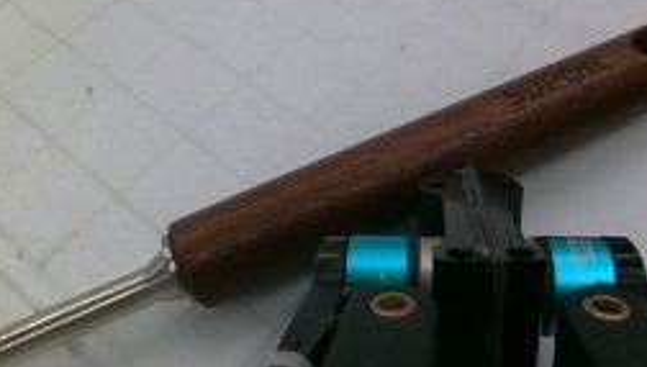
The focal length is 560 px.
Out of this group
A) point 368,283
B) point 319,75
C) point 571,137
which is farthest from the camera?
point 319,75

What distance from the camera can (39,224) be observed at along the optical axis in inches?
4.98

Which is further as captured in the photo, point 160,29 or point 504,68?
point 160,29

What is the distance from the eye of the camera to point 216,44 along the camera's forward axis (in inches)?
5.72

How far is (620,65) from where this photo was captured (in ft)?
0.361

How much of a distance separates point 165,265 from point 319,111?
4.7 cm

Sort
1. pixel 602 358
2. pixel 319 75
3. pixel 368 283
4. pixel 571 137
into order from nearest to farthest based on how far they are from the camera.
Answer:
pixel 602 358
pixel 368 283
pixel 571 137
pixel 319 75

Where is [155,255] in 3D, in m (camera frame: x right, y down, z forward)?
(-0.033, 0.015, 0.118)

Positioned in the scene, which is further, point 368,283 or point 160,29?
point 160,29

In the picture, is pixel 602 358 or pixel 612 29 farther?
pixel 612 29

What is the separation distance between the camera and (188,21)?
0.151m

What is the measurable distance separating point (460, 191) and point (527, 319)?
25mm

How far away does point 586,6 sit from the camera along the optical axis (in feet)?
0.444

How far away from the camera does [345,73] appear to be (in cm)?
13.5

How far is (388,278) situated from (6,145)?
10.3 centimetres

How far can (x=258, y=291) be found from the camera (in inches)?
4.41

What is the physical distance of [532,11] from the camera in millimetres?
137

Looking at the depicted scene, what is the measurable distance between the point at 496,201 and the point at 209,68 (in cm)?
8.4

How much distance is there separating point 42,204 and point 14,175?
0.037 feet

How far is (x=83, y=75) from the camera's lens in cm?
14.6

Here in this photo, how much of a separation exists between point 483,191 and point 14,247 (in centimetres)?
9.7

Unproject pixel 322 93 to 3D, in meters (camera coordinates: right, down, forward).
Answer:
(0.000, -0.021, 0.133)

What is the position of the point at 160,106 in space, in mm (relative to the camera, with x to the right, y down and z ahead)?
(-37, -18, 138)
